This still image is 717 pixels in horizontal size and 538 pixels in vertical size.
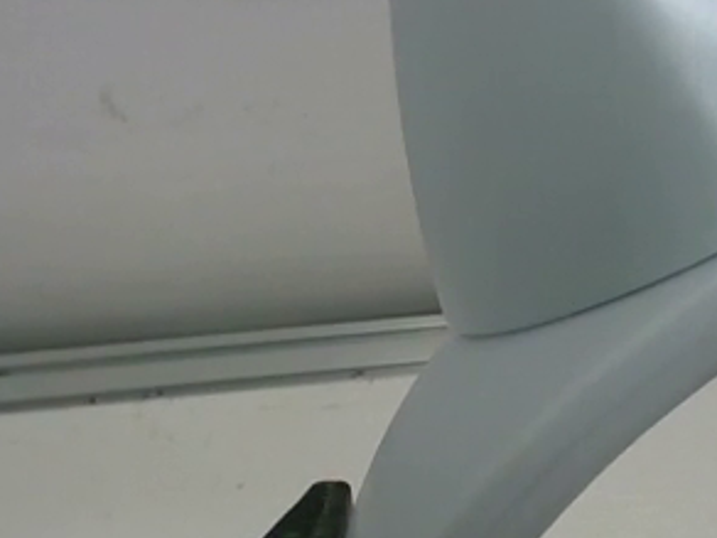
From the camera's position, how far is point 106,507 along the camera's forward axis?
0.647m

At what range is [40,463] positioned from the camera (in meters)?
0.666

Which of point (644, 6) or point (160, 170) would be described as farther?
point (160, 170)

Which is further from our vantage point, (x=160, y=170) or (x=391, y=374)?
(x=391, y=374)

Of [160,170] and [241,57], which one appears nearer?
[241,57]

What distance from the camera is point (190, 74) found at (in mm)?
571

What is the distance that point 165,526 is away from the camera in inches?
25.15

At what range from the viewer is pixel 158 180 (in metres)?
0.633

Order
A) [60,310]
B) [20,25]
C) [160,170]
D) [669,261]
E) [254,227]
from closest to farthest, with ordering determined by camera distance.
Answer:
[669,261] → [20,25] → [160,170] → [254,227] → [60,310]

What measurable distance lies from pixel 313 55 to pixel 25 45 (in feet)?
0.505

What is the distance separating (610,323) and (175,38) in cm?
50.1

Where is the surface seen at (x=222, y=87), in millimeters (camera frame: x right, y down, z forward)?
(-78, -103, 579)

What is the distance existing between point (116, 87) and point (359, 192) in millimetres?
172

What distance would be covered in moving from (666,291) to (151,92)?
1.740ft

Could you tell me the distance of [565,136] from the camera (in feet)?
0.278

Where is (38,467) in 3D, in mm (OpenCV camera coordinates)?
(-220, 137, 663)

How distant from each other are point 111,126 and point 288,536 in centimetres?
51.1

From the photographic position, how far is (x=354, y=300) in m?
0.753

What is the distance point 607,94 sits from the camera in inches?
3.20

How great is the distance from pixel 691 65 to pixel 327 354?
0.661 m

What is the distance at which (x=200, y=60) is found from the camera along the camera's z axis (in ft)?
1.849

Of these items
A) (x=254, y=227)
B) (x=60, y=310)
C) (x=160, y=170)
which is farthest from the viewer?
(x=60, y=310)

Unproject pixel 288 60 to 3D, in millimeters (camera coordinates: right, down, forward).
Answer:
(-39, -117, 569)
